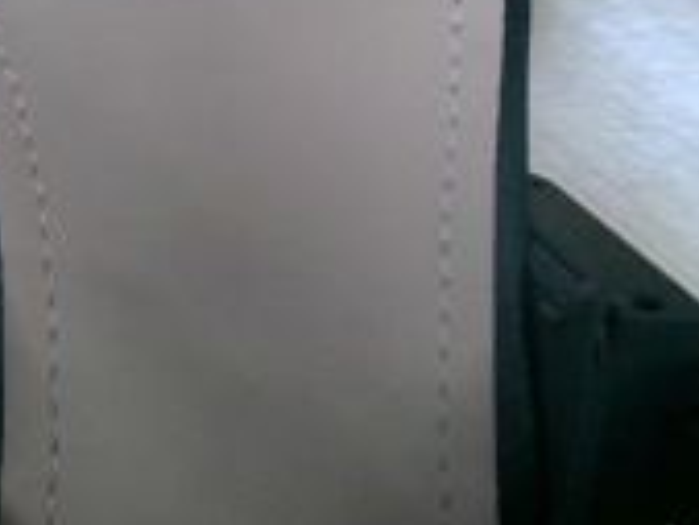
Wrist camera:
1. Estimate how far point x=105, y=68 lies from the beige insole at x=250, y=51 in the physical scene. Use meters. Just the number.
0.014
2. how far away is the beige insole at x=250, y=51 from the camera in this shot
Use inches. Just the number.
3.3
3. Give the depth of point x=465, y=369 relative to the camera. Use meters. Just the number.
0.088
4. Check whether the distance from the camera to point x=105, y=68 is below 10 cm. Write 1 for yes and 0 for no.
1
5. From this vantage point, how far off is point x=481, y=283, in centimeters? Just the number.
8.9
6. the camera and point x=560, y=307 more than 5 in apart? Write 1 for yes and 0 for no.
0
